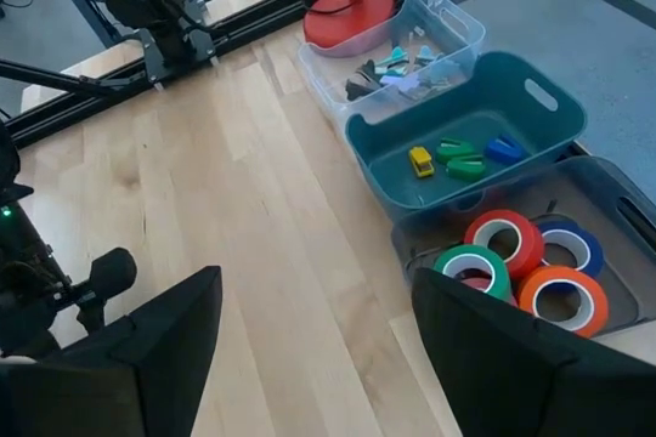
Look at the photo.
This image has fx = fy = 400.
| pre-approach TCP alignment for the teal bin located at (x=510, y=103) (cm; use signs: + is left and up) | (-24.8, +1.9) |
| the glossy green tape roll located at (x=468, y=256) left-right offset from the jaws (cm; positive means left) | -15.1 |
| the glossy green tape roll located at (x=468, y=256) distance to camera (cm) | 34.9 |
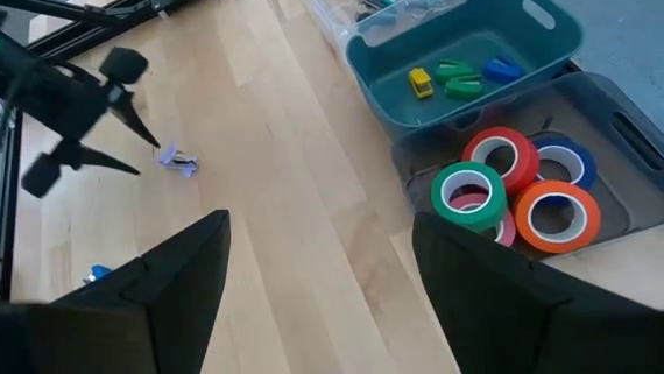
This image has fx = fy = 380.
| pre-approach TCP alignment for the teal bin located at (x=509, y=23) (cm; use signs: + is left and up) | (-24.3, +5.3) |
| the tape located at (x=562, y=241) left-right offset from the jaws (cm; count left as positive) | -21.6 |
| the tape located at (x=562, y=241) distance to camera (cm) | 31.4 |
